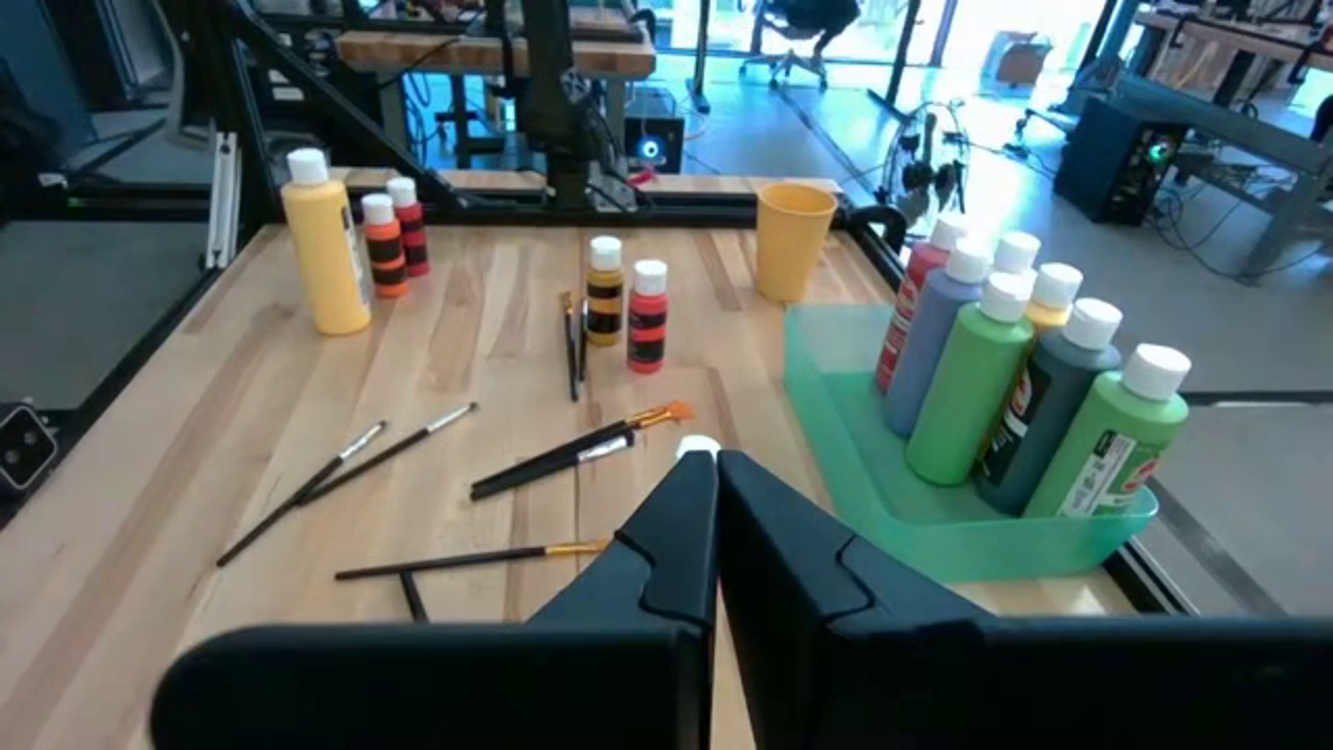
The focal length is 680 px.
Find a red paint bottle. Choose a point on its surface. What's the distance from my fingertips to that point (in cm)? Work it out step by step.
Where the fingertips would meet: pixel (725, 484), depth: about 10.9 cm
Red paint bottle: pixel (646, 342), depth: about 57.9 cm
Forward = object depth - fingertip depth = 57.9 - 10.9 = 47.0 cm
Right of the fingertips: about -2.2 cm
Down from the fingertips: about -4.1 cm
Distance = sqrt(forward^2 + right^2 + down^2) = sqrt(47.0^2 + (-2.2)^2 + (-4.1)^2) = 47.2 cm
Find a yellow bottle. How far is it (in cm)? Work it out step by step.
Pixel: (317, 207)
Edges: (304, 148), (344, 334)
Size in pixels = sqrt((344 - 304)^2 + (334 - 148)^2) = 190 px
Actual size: about 16.2 cm
Depth = focal length * actual size / size in pixels = 680 * 16.2 / 190 = 58.0 cm
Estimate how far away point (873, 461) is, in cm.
52.6
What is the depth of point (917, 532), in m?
0.391
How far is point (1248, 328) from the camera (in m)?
2.378
